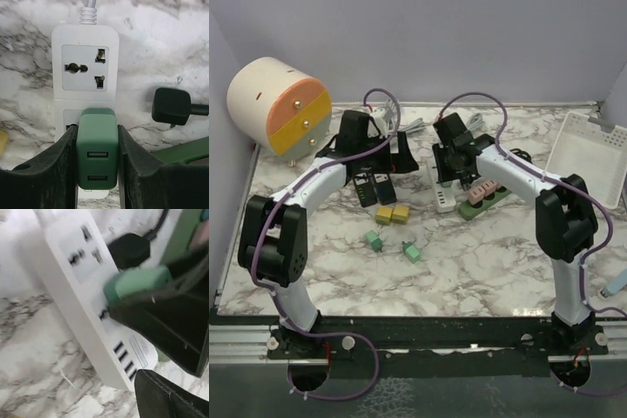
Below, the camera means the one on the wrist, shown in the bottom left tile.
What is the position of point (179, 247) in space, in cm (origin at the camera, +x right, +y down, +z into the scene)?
(8.2, -7.3, 36.8)

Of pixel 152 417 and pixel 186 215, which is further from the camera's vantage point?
pixel 186 215

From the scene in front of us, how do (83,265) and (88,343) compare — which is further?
(88,343)

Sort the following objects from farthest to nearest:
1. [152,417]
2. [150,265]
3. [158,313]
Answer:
1. [150,265]
2. [158,313]
3. [152,417]

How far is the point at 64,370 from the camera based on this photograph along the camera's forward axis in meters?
0.29

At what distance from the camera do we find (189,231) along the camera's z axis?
0.37 m

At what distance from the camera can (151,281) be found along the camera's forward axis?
22.8 cm

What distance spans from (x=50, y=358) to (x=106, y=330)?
68 mm

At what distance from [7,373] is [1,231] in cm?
12.2

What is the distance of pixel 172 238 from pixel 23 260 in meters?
0.19

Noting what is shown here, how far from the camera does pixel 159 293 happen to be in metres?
0.20

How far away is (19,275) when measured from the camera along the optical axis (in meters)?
0.27

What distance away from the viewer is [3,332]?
257 millimetres

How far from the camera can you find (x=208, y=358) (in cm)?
19.4

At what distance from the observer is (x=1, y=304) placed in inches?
10.10

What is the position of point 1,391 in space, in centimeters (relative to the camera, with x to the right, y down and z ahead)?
(-8.8, 6.7, 25.3)

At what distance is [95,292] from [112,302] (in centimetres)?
1.6

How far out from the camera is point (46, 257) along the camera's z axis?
0.722 feet

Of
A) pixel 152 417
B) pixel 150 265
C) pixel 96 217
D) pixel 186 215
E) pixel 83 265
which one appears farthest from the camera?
pixel 186 215

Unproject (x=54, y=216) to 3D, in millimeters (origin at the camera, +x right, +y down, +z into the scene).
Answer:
(-47, -90, 293)

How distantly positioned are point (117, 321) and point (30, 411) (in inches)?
4.43

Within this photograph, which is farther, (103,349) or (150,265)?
(150,265)
